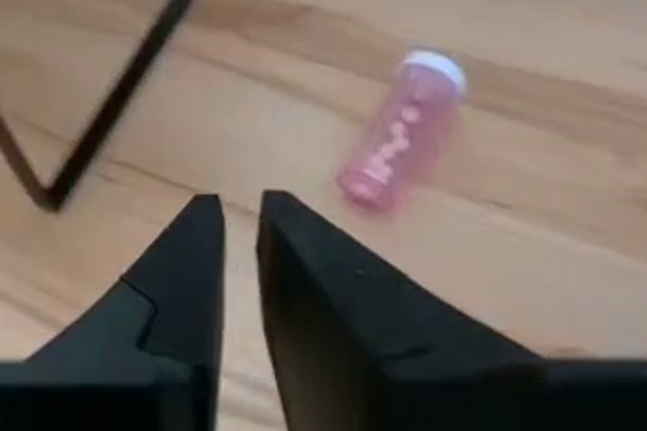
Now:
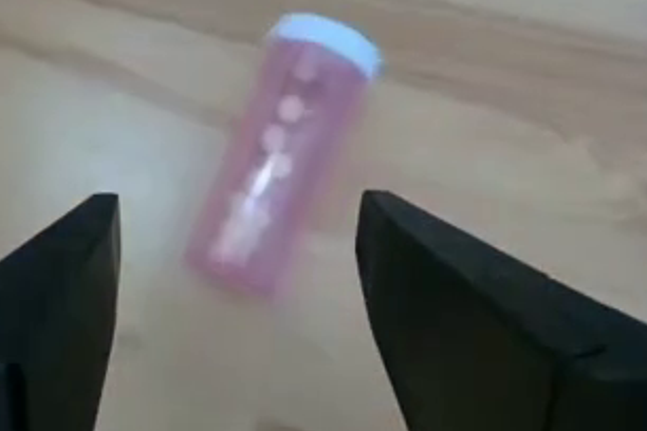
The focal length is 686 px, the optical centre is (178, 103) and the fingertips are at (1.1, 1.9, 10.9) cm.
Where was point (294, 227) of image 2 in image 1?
[408, 179]
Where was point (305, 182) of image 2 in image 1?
[417, 156]
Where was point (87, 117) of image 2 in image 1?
[280, 111]
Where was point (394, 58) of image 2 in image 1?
[479, 94]
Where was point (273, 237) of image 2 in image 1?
[395, 184]
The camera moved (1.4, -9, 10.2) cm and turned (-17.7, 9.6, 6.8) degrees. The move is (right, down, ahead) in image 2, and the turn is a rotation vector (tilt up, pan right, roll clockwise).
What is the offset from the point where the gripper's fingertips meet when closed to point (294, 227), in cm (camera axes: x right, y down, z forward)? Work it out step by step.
Same point in image 1: (408, 179)
Lens distortion: small
Corrected for the turn = (408, 179) rotated by (17.7, -9.6, -6.8) degrees = (283, -55)
Shift in y = -55 - 227 = -282 px
Pixels from centre = -55 - 103 = -158 px
Depth = (focal length * move down - pixels from centre * move ahead) / shift = (686 * (-9) - (-158) * 10.2) / (-282) = (-6174 - (-1611.6)) / (-282) = -4562.4 / (-282) = 16.2 cm
Right of the camera = (x - centre x) * depth / focal length = (294 - 178) * 16.2 / 686 = 2.7 cm
Down from the camera = (y - centre y) * depth / focal length = (227 - 103) * 16.2 / 686 = 2.9 cm
Offset = (right, down, depth) - fingertips = (2.7, 2.9, 16.2) - (1.1, 1.9, 10.9) = (1.6, 1.0, 5.3) cm
If I closed now, would that point be between the fingertips? no
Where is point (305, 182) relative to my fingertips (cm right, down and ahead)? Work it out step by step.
Same point in image 1: (417, 156)
Lens distortion: small
Corrected for the turn = (417, 156) rotated by (17.7, -9.6, -6.8) degrees = (291, -79)
Shift in y = -79 - 182 = -261 px
Pixels from centre = -79 - 103 = -182 px
Depth = (focal length * move down - pixels from centre * move ahead) / shift = (686 * (-9) - (-182) * 10.2) / (-261) = (-6174 - (-1856.4)) / (-261) = -4317.6 / (-261) = 16.5 cm
Right of the camera = (x - centre x) * depth / focal length = (305 - 178) * 16.5 / 686 = 3.1 cm
Down from the camera = (y - centre y) * depth / focal length = (182 - 103) * 16.5 / 686 = 1.9 cm
Offset = (right, down, depth) - fingertips = (3.1, 1.9, 16.5) - (1.1, 1.9, 10.9) = (2.0, 0.0, 5.6) cm
If I closed now, would that point be between the fingertips? no
